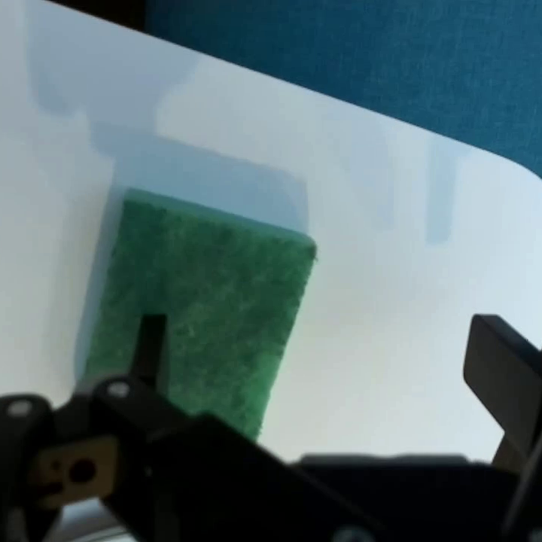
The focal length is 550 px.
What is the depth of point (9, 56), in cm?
16.7
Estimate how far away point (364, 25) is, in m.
0.341
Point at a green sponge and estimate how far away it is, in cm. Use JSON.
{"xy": [208, 268], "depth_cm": 16.6}
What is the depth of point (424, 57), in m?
0.350
